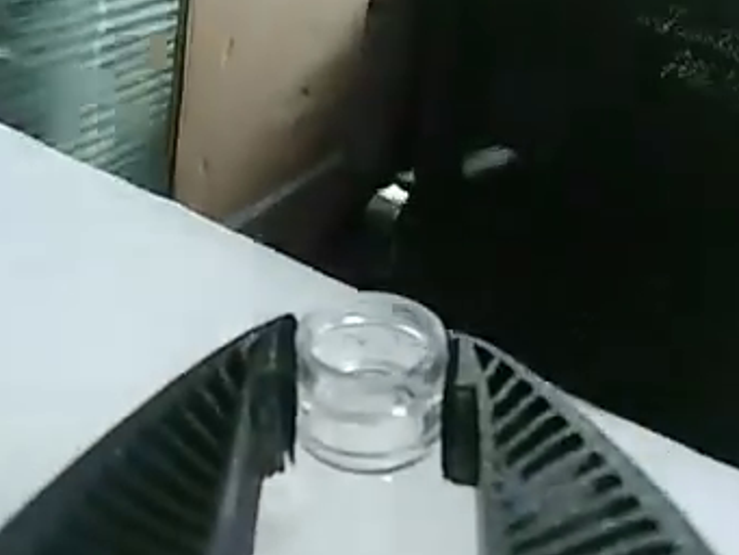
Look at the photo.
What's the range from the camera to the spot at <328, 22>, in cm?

141.9 cm.

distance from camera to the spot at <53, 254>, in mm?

577 mm.

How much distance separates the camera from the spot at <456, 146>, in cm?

70.1 cm.

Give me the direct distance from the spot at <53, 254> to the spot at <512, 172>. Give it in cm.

30.9 cm.

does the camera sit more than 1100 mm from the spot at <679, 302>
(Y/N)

N.

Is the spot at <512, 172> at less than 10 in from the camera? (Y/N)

N.

